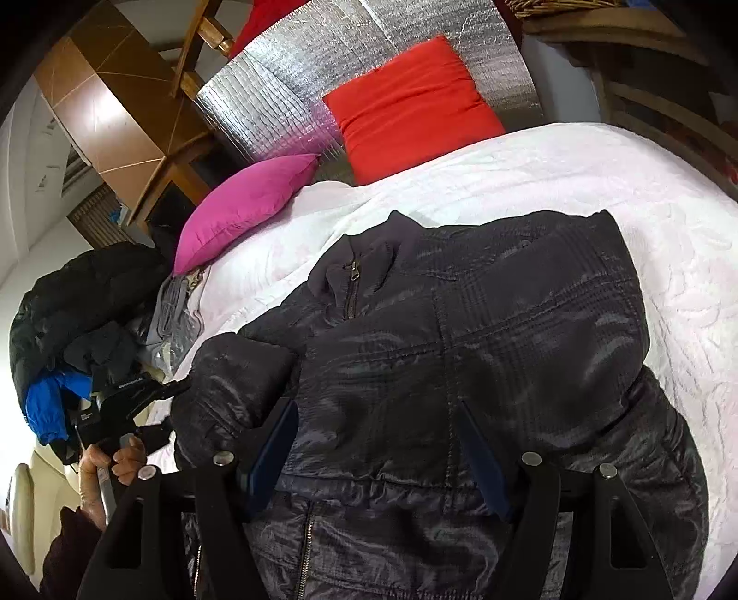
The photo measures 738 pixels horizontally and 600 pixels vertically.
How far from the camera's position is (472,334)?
7.24 inches

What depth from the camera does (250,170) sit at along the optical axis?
61.4cm

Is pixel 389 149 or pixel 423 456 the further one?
pixel 389 149

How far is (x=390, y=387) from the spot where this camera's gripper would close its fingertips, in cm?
6.5

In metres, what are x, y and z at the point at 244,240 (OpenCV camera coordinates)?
(-0.300, -0.197, 0.586)

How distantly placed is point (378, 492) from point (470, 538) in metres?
0.064

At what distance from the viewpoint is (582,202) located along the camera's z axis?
23.4cm

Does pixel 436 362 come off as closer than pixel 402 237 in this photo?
Yes

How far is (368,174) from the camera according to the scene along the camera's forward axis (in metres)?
0.620

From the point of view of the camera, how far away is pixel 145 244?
2.549ft

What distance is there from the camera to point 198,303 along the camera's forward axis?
669 mm

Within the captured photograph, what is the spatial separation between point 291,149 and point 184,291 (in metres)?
0.583

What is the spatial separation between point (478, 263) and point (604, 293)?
0.405ft

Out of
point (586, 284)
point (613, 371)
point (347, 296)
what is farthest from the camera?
point (347, 296)

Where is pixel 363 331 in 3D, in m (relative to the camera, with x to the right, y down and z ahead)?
(-0.008, 0.005, 0.228)

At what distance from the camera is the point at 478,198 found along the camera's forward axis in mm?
335

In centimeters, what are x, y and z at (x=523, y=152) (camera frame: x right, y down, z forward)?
(25.4, -29.5, 36.7)

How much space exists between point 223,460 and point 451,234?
285 mm

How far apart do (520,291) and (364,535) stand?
0.190 meters

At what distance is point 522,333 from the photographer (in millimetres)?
156

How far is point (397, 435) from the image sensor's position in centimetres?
16.6

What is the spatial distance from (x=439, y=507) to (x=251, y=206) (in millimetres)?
584

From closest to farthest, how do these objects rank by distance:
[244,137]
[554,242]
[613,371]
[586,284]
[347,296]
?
[613,371] < [586,284] < [554,242] < [347,296] < [244,137]

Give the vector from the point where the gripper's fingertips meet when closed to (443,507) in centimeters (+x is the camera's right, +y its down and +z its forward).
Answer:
(3.8, 6.7, 0.3)

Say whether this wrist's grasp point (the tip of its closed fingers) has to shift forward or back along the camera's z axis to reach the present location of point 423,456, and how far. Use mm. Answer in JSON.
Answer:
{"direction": "forward", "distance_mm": 21}

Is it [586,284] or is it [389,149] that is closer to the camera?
[586,284]

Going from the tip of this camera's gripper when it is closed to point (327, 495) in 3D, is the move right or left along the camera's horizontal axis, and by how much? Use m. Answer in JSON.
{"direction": "left", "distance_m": 0.033}
